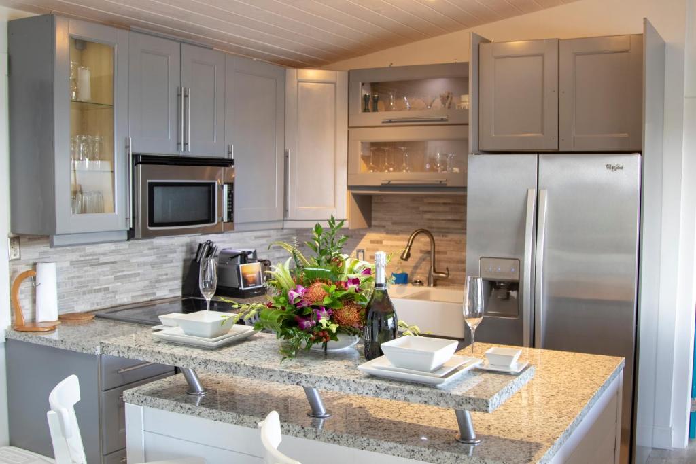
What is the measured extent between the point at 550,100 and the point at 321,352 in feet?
8.03

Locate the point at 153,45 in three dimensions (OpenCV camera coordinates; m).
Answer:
(-0.98, -0.94, 3.56)

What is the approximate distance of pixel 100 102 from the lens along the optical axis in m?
3.32

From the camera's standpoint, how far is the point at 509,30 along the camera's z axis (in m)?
4.43

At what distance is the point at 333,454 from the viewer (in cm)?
192

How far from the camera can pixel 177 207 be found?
3730 millimetres

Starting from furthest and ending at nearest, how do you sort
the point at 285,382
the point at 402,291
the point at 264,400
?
the point at 402,291
the point at 264,400
the point at 285,382

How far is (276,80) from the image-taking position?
14.6ft

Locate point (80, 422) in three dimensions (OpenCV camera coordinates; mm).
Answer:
(-1201, 855, 3166)

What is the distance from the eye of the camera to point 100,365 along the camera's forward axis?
10.2 ft

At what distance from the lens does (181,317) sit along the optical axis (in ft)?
7.10

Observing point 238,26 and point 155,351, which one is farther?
point 238,26

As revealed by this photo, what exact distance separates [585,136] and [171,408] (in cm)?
269

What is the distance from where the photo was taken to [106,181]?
3375 millimetres

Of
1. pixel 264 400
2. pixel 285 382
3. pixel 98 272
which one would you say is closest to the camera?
pixel 285 382

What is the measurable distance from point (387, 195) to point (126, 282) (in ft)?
6.27

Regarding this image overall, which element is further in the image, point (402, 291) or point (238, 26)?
point (402, 291)

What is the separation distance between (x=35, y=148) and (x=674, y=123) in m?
3.39

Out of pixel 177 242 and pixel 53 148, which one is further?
pixel 177 242

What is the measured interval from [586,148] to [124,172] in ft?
7.94

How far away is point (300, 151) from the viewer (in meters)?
4.56

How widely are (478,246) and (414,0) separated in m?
1.39

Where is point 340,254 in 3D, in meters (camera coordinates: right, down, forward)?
(-0.02, 0.07, 2.08)
